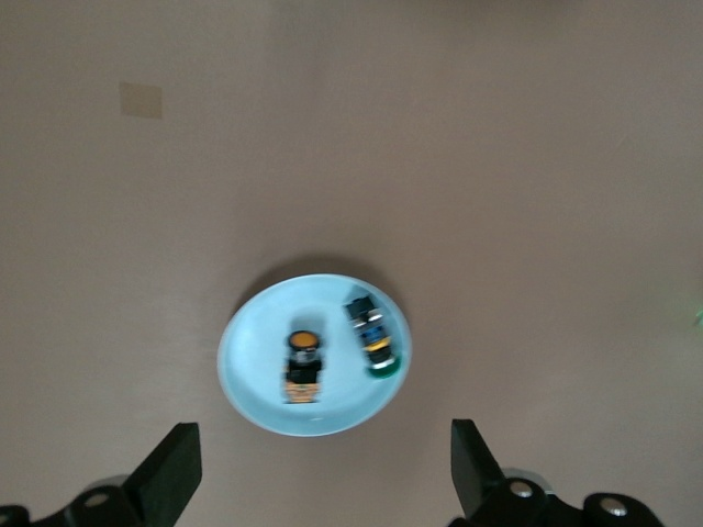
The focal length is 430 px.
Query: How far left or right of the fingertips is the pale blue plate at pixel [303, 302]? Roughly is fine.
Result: left by 0.04 metres
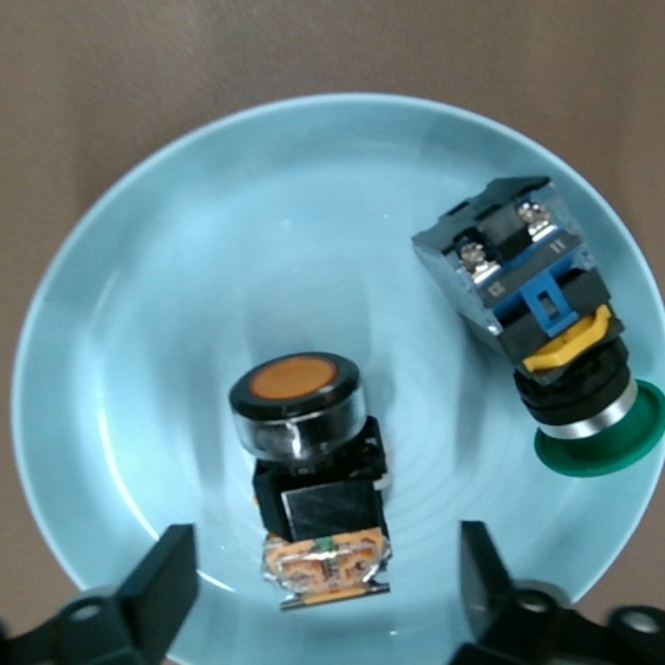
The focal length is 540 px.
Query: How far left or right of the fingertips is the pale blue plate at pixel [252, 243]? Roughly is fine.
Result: left by 0.02 metres
